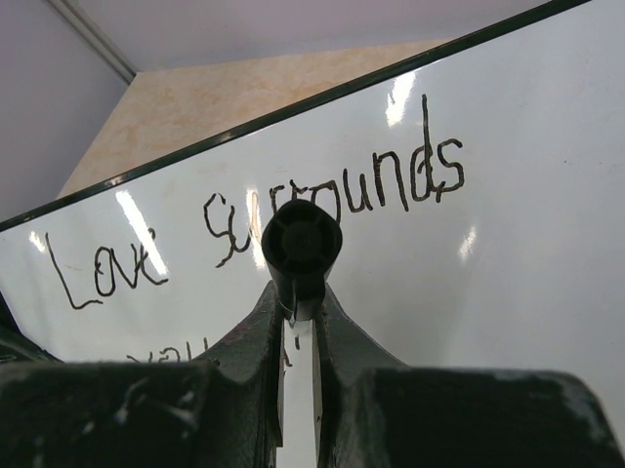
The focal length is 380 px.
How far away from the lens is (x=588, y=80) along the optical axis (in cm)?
16.5

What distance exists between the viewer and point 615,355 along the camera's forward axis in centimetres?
19.0

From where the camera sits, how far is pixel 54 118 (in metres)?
0.70

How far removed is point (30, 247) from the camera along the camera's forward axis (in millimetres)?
252

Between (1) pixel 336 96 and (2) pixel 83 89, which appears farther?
(2) pixel 83 89

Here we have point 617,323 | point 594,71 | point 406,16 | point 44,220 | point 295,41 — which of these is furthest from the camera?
point 295,41

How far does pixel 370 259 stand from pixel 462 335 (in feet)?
0.21

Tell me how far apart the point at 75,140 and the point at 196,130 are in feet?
1.01

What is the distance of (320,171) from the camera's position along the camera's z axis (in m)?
0.20

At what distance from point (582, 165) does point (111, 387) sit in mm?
204

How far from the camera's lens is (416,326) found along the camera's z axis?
0.690ft

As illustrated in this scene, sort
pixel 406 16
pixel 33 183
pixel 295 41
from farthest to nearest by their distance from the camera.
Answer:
pixel 33 183 → pixel 295 41 → pixel 406 16

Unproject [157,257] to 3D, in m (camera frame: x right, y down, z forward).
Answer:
(-0.095, 0.013, 0.233)

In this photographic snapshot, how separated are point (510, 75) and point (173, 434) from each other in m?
0.20

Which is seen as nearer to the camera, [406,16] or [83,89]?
[406,16]

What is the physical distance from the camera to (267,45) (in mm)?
614

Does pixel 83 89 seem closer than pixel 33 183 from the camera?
No

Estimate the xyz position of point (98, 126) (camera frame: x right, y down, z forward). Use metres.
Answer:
(-0.434, -0.225, 0.767)

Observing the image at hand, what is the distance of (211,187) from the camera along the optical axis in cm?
21.6

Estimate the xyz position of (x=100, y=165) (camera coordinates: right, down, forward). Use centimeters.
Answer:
(-36.8, -12.5, 65.7)

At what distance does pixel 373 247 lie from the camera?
0.20 m

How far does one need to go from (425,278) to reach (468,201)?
0.149 feet
